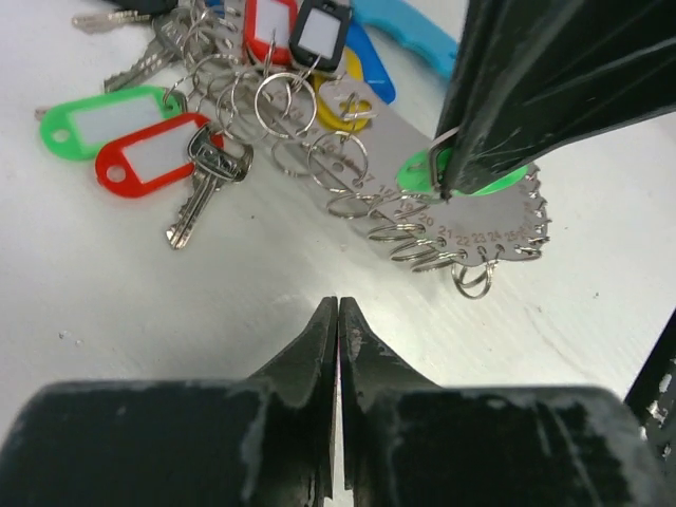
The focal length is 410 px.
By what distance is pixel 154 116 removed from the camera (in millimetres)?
160

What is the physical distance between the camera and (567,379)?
19.5cm

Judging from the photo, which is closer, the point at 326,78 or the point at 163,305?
the point at 163,305

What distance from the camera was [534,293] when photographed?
7.90 inches

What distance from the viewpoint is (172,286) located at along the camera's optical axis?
14.9 cm

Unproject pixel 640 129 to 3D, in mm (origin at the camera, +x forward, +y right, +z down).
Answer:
(258, 187, -78)

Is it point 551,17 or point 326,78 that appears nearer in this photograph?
point 551,17

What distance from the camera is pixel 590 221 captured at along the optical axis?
0.224m

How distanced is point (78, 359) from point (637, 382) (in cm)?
25.3

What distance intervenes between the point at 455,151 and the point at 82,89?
14.2 centimetres

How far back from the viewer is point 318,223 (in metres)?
0.173

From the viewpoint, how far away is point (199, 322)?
0.488 feet

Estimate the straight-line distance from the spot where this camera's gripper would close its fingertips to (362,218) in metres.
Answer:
0.047

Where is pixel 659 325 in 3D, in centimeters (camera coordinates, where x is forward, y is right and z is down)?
(22.3, 17.3, 4.0)

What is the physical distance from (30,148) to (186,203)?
5.6 centimetres

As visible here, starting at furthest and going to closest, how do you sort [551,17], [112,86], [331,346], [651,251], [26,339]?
[651,251] > [112,86] > [26,339] > [331,346] > [551,17]

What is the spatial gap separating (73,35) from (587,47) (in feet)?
0.584

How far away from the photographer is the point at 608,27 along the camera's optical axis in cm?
7.7

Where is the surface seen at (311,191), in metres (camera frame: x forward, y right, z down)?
(0.174, -0.014, -0.026)

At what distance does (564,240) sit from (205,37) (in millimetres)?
198

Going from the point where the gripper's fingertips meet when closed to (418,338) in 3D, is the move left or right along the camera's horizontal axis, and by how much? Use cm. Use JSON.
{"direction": "right", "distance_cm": 3.4}

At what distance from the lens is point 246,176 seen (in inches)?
6.59

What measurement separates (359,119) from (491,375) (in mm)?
124

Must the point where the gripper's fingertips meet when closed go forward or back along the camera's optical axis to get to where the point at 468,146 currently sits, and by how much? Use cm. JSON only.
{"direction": "back", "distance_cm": 4.9}

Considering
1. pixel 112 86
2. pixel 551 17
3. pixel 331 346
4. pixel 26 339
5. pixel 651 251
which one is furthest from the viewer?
pixel 651 251

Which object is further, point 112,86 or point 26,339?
point 112,86

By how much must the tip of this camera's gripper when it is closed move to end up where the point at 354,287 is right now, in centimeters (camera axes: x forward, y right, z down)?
(2.2, 0.6, -0.5)
